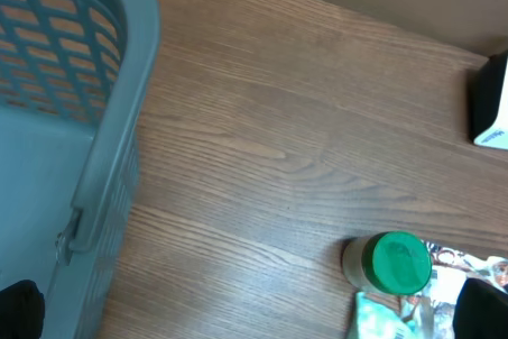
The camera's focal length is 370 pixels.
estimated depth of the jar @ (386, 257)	37cm
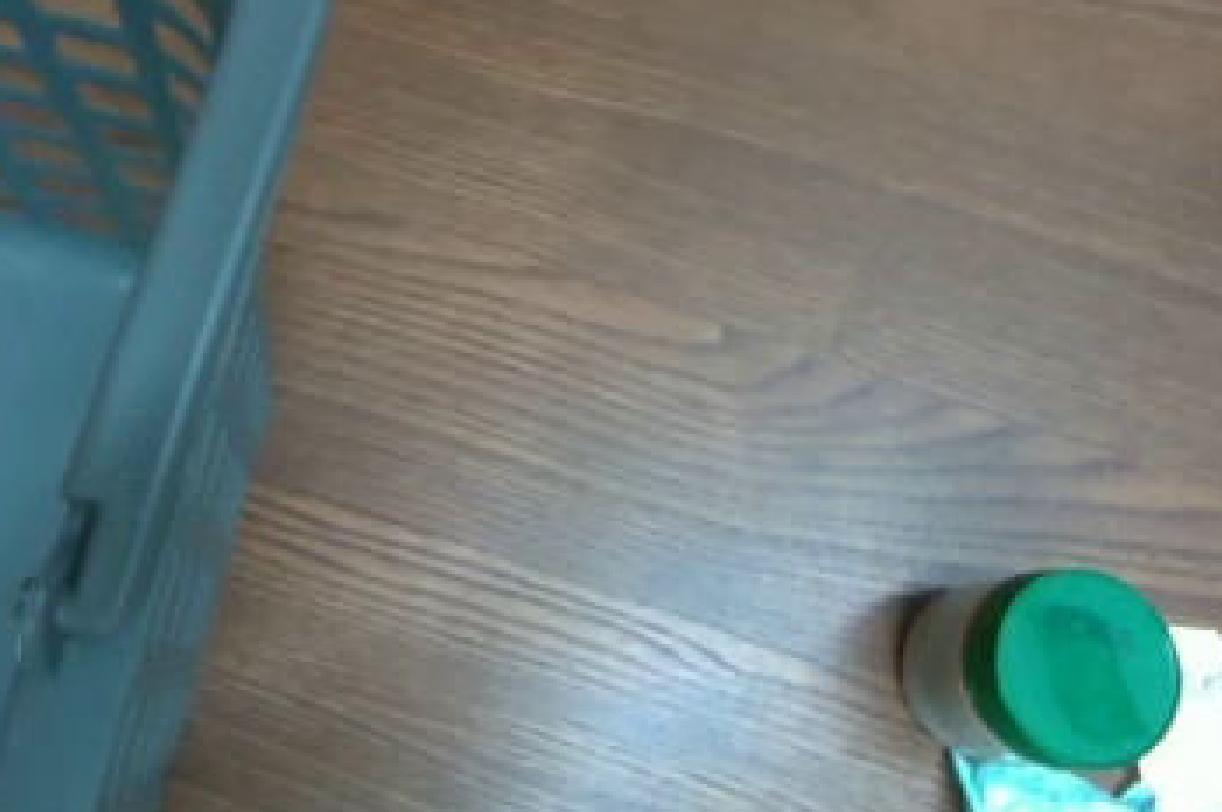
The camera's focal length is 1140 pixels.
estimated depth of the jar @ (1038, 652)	38cm
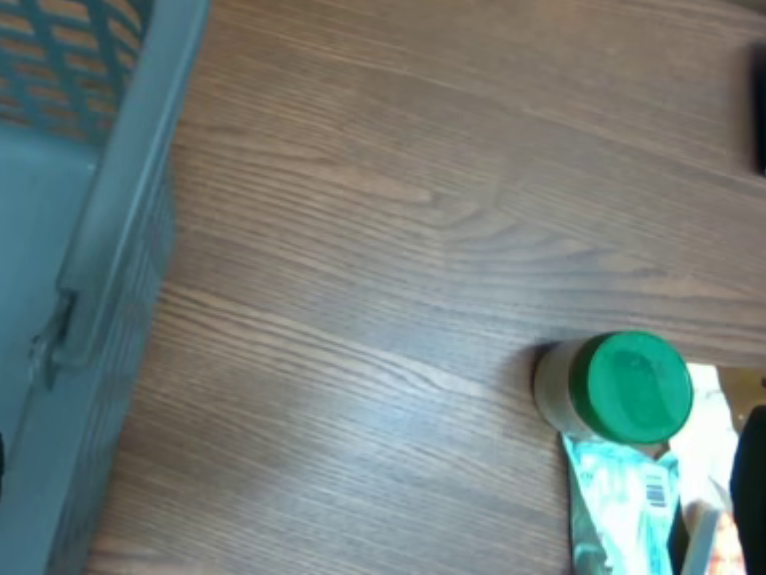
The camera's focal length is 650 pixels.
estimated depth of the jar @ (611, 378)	38cm
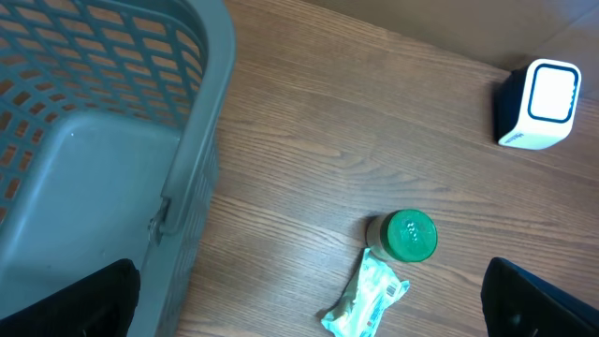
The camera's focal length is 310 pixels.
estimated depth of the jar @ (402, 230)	37cm
